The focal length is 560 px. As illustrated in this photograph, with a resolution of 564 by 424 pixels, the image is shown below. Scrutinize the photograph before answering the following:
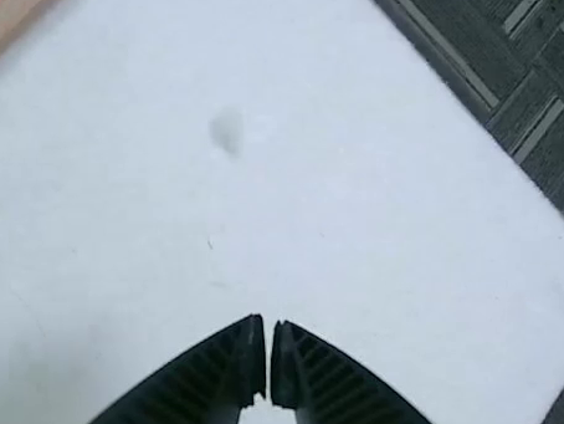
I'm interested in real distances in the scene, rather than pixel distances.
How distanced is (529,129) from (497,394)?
110.7cm

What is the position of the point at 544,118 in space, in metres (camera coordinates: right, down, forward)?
(0.572, -0.202, 1.219)

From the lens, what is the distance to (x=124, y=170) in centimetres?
20.1

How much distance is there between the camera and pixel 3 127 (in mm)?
193

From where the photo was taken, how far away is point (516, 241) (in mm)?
237

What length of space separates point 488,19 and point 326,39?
112.8 cm

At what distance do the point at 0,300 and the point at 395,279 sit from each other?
142 millimetres

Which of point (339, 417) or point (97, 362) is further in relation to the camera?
point (97, 362)

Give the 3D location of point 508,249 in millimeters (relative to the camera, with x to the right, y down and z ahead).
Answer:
(97, 16, 236)

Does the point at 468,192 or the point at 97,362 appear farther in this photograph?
the point at 468,192

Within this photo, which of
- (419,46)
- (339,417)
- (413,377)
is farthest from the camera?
(419,46)

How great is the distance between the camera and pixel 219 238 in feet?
0.679

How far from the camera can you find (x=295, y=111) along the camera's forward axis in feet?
0.719

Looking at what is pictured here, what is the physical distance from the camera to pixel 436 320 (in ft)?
0.735

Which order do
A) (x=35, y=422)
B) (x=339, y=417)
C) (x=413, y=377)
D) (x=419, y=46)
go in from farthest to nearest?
(x=419, y=46) > (x=413, y=377) > (x=35, y=422) > (x=339, y=417)

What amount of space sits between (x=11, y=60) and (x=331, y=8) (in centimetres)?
11.8

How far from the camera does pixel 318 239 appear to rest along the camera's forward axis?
0.216 meters

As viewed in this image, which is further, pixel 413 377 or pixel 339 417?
pixel 413 377

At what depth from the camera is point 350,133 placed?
224 mm

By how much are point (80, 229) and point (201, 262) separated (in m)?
0.043

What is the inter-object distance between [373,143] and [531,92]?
113.7 cm

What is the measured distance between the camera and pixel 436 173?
0.231 meters

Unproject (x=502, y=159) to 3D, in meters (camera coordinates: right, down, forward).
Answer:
(0.095, -0.022, 0.240)
